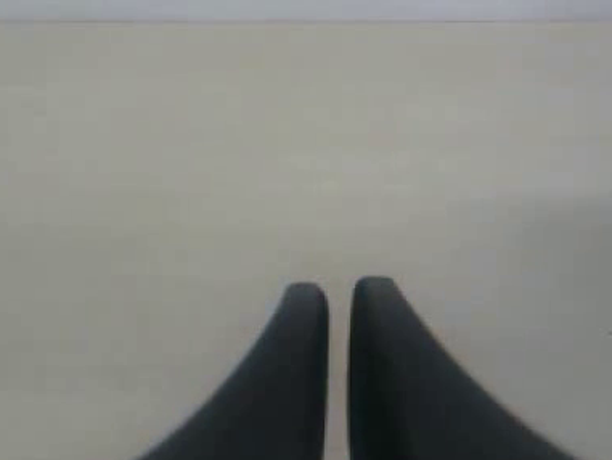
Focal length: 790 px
Prompt: Measure how much further back point (47, 26) is relative to point (317, 398).
1: 1184 mm
2: 619 mm
Response: 2

Prompt: What distance separates point (277, 330) from the camera?
1: 97 mm
2: 140 mm
Response: 1

Prompt: Given point (500, 401) and point (63, 262), return the one farther from the camera.
1: point (500, 401)
2: point (63, 262)
Response: 2

Prompt: whats closer to the camera point (153, 123) or point (166, 431)
1: point (153, 123)
2: point (166, 431)
Response: 2

Prompt: Distance from point (63, 262) to point (277, 330)?
1: 354 mm
2: 1697 mm
3: 597 mm
4: 1007 mm
Response: 1

Prompt: What's the distance between point (500, 401) and point (166, 431)?
1: 226 mm
2: 140 mm
Response: 2

